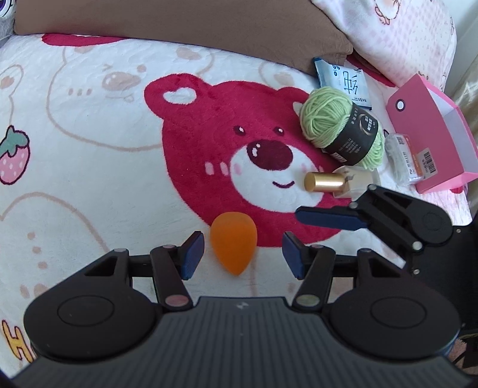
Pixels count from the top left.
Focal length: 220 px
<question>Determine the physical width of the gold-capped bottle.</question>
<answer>2.1 centimetres</answer>
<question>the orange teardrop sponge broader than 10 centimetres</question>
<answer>no</answer>
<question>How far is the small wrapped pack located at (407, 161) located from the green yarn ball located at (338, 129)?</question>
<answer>18.5 centimetres</answer>
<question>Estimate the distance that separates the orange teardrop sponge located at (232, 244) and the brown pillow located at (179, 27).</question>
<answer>28.5 centimetres</answer>
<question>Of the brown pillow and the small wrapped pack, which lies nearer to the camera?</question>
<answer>the brown pillow</answer>
